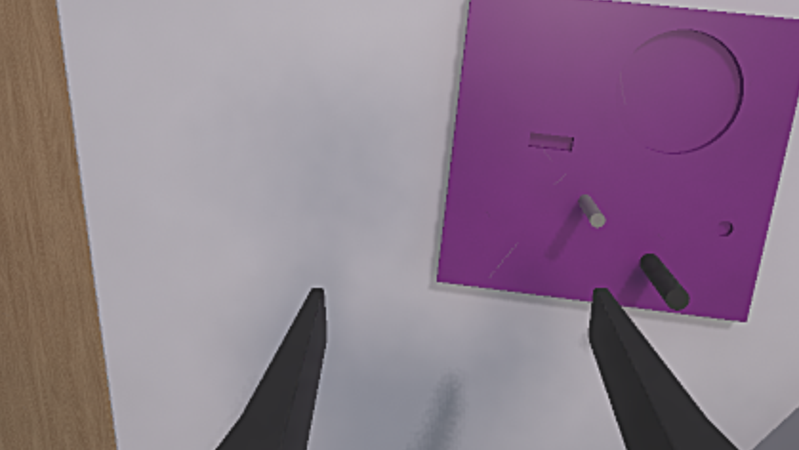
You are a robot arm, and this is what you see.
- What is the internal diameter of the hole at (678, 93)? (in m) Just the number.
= 0.046
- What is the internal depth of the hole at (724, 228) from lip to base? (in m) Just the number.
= 0.003
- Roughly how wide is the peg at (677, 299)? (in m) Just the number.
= 0.008
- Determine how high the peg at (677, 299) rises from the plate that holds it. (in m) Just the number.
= 0.038
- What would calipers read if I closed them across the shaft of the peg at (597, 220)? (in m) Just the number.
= 0.005
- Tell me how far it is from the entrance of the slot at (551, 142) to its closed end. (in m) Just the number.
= 0.004
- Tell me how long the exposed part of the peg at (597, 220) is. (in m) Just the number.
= 0.028
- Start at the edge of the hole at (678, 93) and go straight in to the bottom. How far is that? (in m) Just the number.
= 0.004
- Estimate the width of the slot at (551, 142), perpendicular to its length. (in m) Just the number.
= 0.005
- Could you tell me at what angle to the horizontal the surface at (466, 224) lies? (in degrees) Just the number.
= 0
